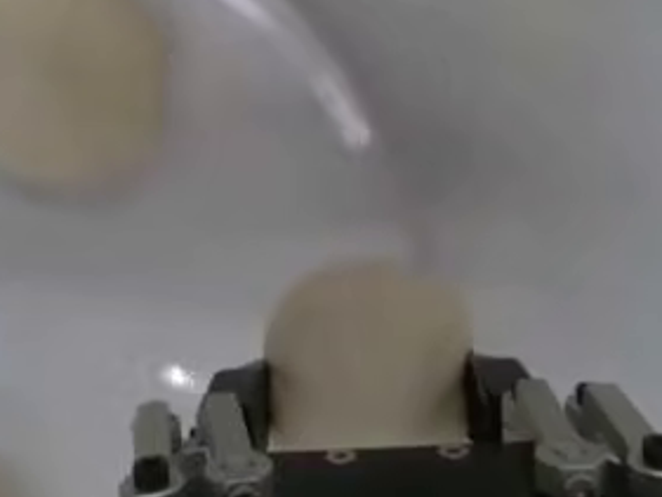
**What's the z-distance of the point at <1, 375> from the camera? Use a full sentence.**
Seen from the camera, the point at <1, 375> lies at a depth of 277 mm.

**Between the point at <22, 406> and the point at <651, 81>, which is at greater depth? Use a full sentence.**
Comparing how far the point at <22, 406> and the point at <651, 81> are from the camera, the farther is the point at <651, 81>.

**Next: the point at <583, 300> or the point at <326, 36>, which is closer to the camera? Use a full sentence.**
Out of the point at <583, 300> and the point at <326, 36>, closest to the camera is the point at <326, 36>.

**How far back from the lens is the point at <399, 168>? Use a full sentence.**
The distance between the lens and the point at <399, 168> is 309 mm.

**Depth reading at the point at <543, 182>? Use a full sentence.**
The camera sees the point at <543, 182> at a depth of 331 mm.

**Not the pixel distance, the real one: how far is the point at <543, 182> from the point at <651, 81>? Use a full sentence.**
The distance from the point at <543, 182> to the point at <651, 81> is 71 mm.

